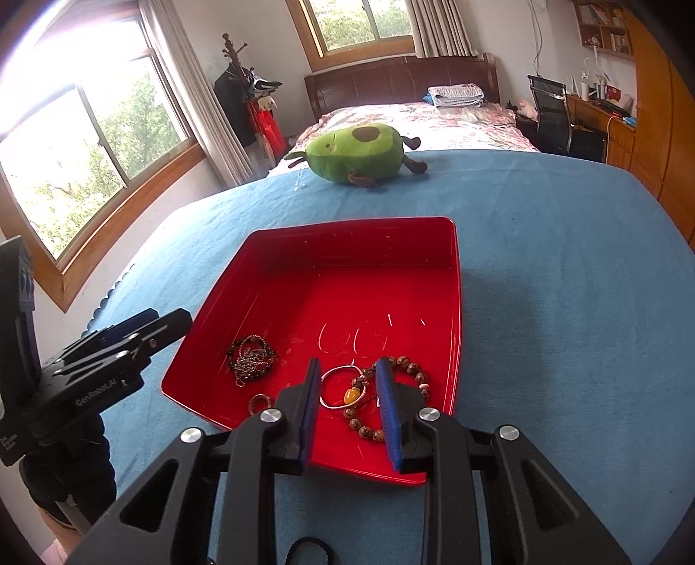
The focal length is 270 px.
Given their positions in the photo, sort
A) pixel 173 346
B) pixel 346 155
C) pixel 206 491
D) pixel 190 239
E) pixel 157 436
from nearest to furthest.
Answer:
pixel 206 491 < pixel 157 436 < pixel 173 346 < pixel 346 155 < pixel 190 239

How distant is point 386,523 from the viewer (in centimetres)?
14.4

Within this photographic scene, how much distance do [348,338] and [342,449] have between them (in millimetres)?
108

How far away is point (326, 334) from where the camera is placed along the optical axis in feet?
0.898

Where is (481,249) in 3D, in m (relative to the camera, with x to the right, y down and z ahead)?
(0.159, -0.055, 0.285)

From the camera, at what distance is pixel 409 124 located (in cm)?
158.6

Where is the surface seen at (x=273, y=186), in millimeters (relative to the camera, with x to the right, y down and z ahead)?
(-177, -261, 585)

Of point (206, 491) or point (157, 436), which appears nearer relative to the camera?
point (206, 491)

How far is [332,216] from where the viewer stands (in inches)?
16.03

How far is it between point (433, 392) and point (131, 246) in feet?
5.363

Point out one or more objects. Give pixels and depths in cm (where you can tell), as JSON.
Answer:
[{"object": "small ring", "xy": [259, 403]}, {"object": "silver bangle", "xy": [336, 387]}, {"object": "metal chain", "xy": [252, 359]}, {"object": "blue cloth", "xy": [564, 283], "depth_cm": 22.1}, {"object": "red tray", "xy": [347, 226], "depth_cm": 28.4}, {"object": "green avocado plush", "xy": [356, 152], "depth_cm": 40.7}]

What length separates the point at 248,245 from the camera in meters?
0.319

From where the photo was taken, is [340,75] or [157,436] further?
[340,75]

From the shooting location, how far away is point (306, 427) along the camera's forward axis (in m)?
0.075

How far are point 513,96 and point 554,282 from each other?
263.4 cm

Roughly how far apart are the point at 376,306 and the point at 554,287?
20.1 cm

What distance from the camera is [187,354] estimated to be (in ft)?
0.767

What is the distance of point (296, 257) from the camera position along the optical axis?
0.334 meters
